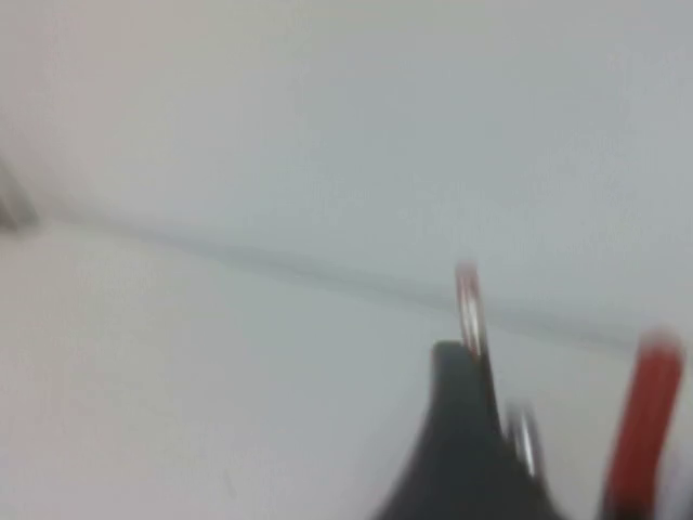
<question>What's the distance to the surface at (498, 47) from the camera position (millimeters)? Leave out the unit.</question>
<answer>412</answer>
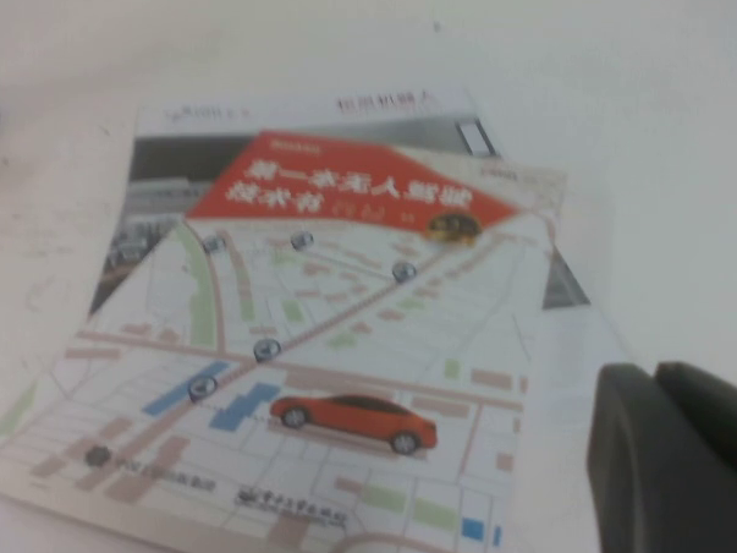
<question>What's the distance to the surface at (524, 67) from the camera position (millimeters)? Leave out the unit.</question>
<answer>525</answer>
